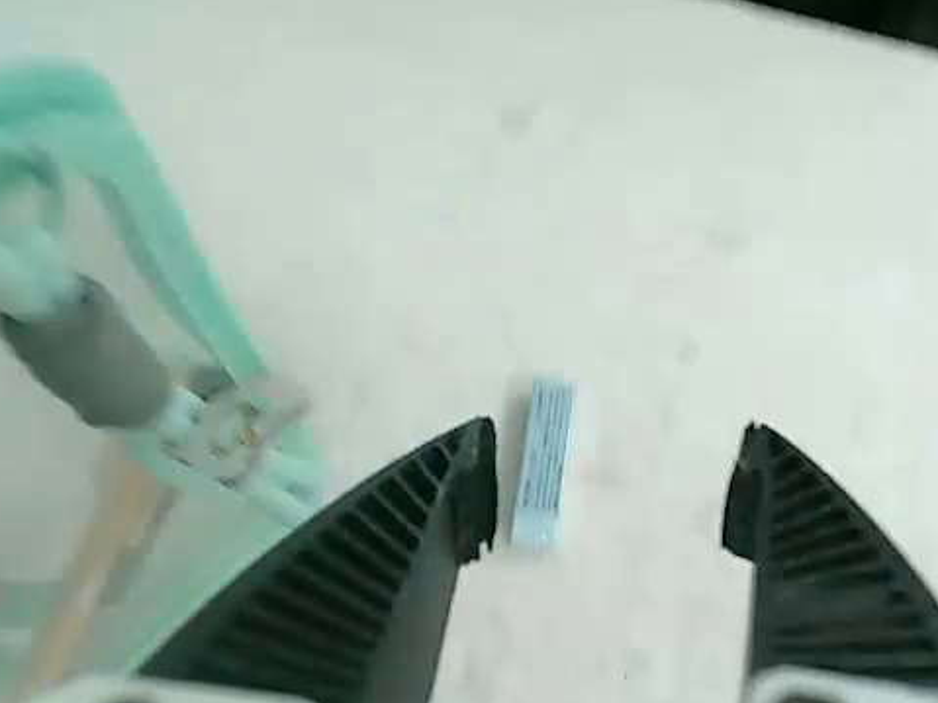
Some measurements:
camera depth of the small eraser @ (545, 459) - 33.4 cm
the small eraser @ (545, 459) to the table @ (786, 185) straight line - 17.6 cm
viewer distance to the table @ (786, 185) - 41.0 cm
